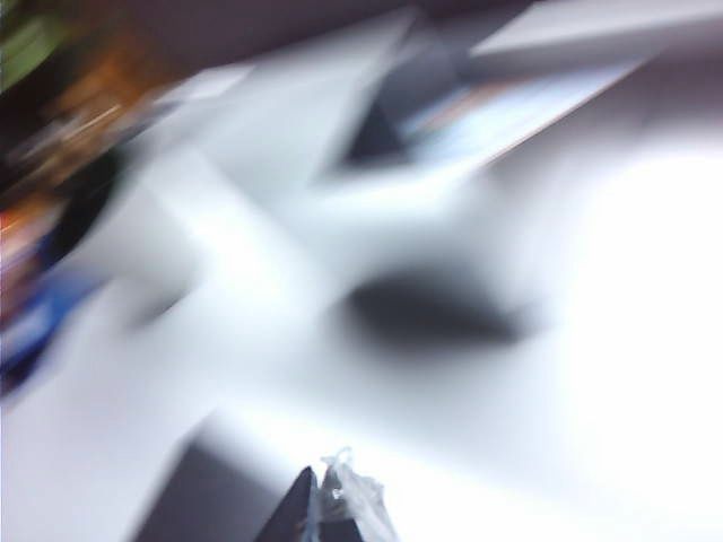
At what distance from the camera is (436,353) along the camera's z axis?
38.7 centimetres

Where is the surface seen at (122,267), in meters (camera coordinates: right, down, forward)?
(-0.253, -0.002, 0.532)

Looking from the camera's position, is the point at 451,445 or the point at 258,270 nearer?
the point at 451,445

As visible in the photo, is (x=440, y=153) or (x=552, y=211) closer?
(x=552, y=211)

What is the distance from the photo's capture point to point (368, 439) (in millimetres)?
383

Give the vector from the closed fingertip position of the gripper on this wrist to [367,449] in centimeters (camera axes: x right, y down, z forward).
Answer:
(0.9, 9.6, 28.4)

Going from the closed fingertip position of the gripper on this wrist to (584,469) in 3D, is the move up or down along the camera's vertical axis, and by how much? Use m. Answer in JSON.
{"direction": "down", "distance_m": 0.079}

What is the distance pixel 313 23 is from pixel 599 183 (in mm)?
404

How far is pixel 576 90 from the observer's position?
42.4cm

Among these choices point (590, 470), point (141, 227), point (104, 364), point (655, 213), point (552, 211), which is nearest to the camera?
point (590, 470)

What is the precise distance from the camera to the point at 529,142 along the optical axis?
421mm

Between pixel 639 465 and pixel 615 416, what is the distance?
2.9 centimetres

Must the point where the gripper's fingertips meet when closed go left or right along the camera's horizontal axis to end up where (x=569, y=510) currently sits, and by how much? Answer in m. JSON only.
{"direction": "right", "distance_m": 0.124}

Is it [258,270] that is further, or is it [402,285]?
[258,270]

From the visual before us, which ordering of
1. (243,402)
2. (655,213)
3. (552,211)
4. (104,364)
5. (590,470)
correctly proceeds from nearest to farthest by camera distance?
1. (590,470)
2. (655,213)
3. (552,211)
4. (243,402)
5. (104,364)

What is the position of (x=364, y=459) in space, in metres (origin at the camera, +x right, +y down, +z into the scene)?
(-0.003, 0.139, 0.377)

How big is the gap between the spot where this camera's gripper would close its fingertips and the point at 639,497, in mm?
255

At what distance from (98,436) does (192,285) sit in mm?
191

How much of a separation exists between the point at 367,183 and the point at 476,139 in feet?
0.395

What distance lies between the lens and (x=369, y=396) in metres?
0.400

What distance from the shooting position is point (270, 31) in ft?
2.173

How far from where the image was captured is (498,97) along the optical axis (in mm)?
468

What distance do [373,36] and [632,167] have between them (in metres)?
0.333

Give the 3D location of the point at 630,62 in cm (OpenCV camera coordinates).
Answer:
(20.8, -16.4, 40.9)

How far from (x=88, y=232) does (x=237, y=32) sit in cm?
34.1

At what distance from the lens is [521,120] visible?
17.30 inches

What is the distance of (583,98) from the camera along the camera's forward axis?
0.416 meters
